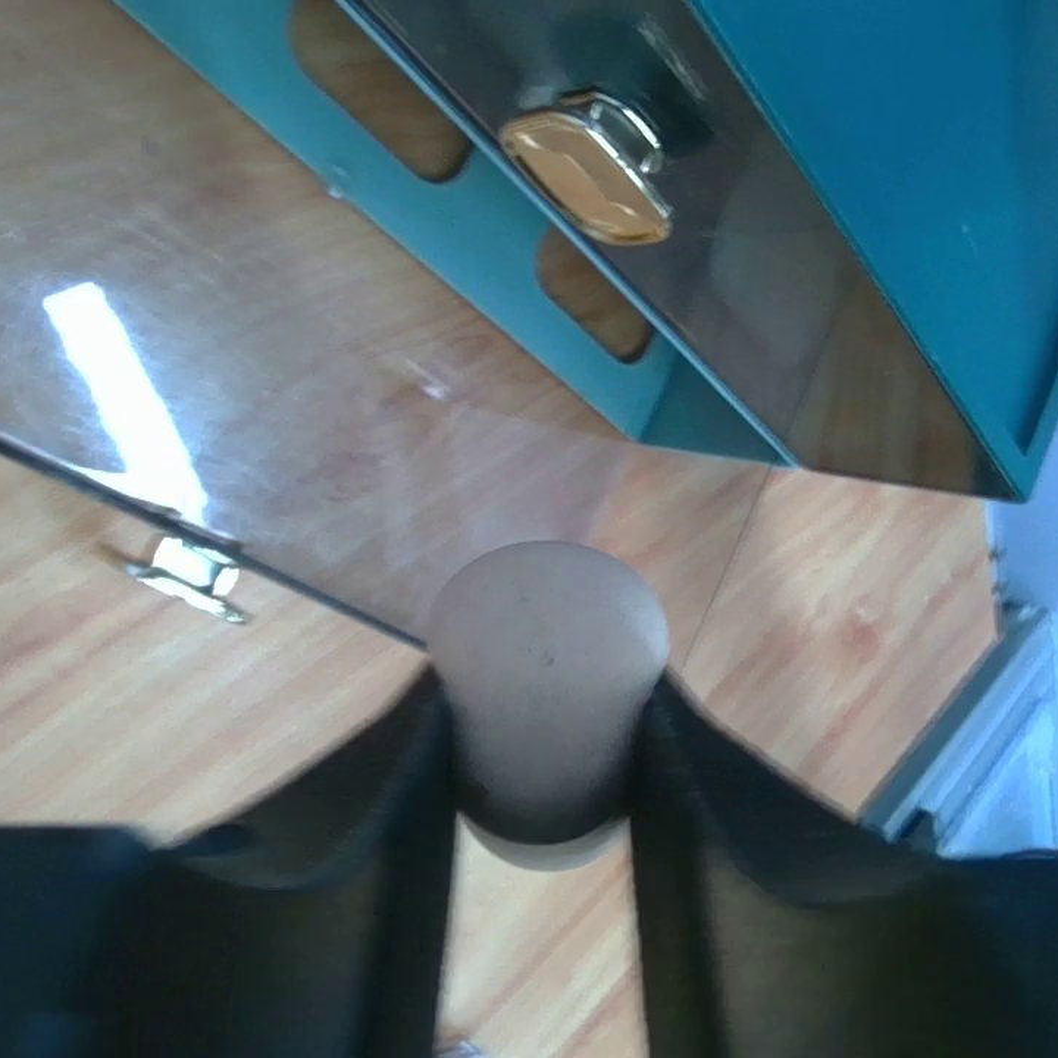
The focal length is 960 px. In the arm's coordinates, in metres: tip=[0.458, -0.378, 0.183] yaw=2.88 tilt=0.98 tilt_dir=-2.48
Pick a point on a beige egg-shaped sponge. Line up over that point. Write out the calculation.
Beige egg-shaped sponge: at (547, 673)
Spot straight below the gripper: (163, 535)
Offset right in the image ≈ -0.019 m (measured parallel to the ground, though from here the point appears right of the landing spot)
Offset up in the image ≈ 0.006 m (measured parallel to the ground, though from here the point appears below the landing spot)
Image right, in the arm's axes = (cos(yaw), sin(yaw)) = (cos(2.88), sin(2.88)) = (-0.966, 0.259)
Image up, in the arm's axes = (-sin(yaw), cos(yaw)) = (-0.259, -0.966)
Move = offset right × image right + offset up × image up = -0.019 × (-0.966, 0.259) + 0.006 × (-0.259, -0.966) = (0.017, -0.011) m
Target = tip + move = (0.458, -0.378) + (0.017, -0.011) = (0.475, -0.389) m
Length of the move = √(0.017² + (-0.011)²) = 0.02025 m
Lined up before the move (within 0.02 m)? 0.02025 ≥ 0.02, so no
